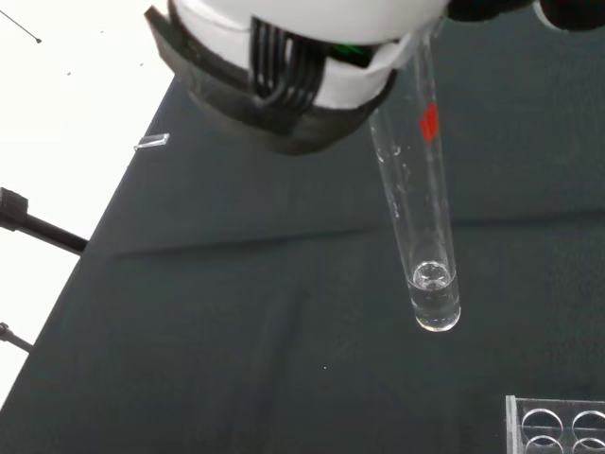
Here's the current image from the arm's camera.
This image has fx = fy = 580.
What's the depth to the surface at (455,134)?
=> 0.560m from the camera.
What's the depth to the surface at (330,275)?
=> 0.495m from the camera.
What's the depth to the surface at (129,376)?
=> 0.496m from the camera.
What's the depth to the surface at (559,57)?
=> 0.583m from the camera.
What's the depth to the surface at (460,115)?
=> 0.574m from the camera.
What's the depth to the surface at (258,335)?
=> 0.479m from the camera.
